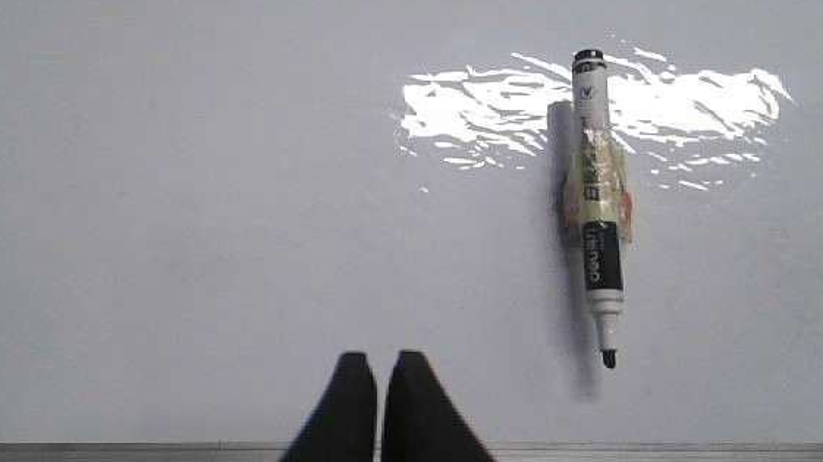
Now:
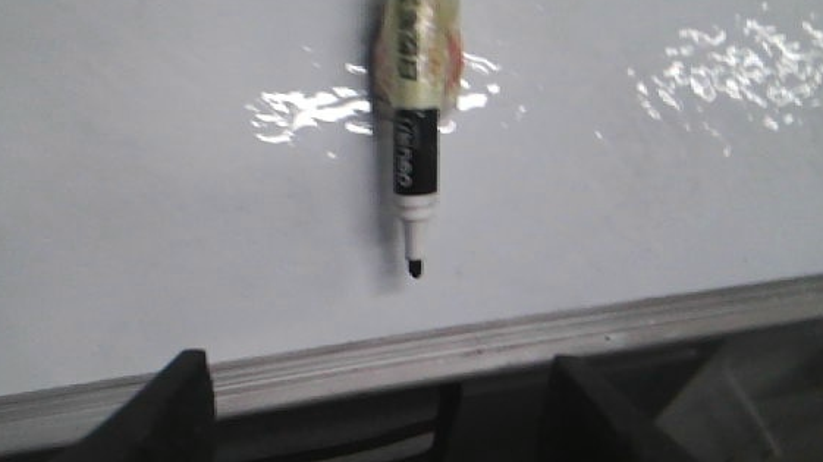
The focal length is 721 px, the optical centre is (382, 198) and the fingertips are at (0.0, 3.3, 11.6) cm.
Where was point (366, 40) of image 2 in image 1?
[555, 193]
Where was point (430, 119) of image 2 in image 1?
[611, 230]
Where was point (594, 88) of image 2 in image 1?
[746, 244]
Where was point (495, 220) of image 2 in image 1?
[674, 346]
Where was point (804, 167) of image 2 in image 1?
out of view
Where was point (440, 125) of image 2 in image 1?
[620, 240]
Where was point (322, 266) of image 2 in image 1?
[527, 365]
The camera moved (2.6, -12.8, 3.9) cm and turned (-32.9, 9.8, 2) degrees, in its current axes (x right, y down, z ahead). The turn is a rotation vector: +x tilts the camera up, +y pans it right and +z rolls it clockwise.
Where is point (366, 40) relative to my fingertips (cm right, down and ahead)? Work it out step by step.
In image 1: (555, 193)
Lens distortion: small
Corrected for the turn = (555, 193) rotated by (32.9, -9.8, -2) degrees = (437, -275)
Shift in y = -275 - 40 = -315 px
Pixels from centre = -275 - 198 = -473 px
Depth = (focal length × move down - pixels from centre × move ahead) / shift = (721 × (-12.8) - (-473) × 3.9) / (-315) = (-9228.8 - (-1844.7)) / (-315) = -7384.1 / (-315) = 23.4 cm
Right of the camera = (x - centre x) × depth / focal length = (366 - 382) × 23.4 / 721 = -0.5 cm
Down from the camera = (y - centre y) × depth / focal length = (40 - 198) × 23.4 / 721 = -5.1 cm
From the fingertips = (right, down, depth) - fingertips = (-0.5, -5.1, 23.4) - (0.0, 3.3, 11.6) = (-0.5, -8.4, 11.8) cm
Would the fingertips close on that exact spot? no
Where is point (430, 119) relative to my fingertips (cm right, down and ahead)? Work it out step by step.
In image 1: (611, 230)
Lens distortion: small
Corrected for the turn = (611, 230) rotated by (32.9, -9.8, -2) degrees = (496, -224)
Shift in y = -224 - 119 = -343 px
Pixels from centre = -224 - 198 = -422 px
Depth = (focal length × move down - pixels from centre × move ahead) / shift = (721 × (-12.8) - (-422) × 3.9) / (-343) = (-9228.8 - (-1645.8)) / (-343) = -7583 / (-343) = 22.1 cm
Right of the camera = (x - centre x) × depth / focal length = (430 - 382) × 22.1 / 721 = 1.5 cm
Down from the camera = (y - centre y) × depth / focal length = (119 - 198) × 22.1 / 721 = -2.4 cm
From the fingertips = (right, down, depth) - fingertips = (1.5, -2.4, 22.1) - (0.0, 3.3, 11.6) = (1.5, -5.7, 10.5) cm
Would the fingertips close on that exact spot? no
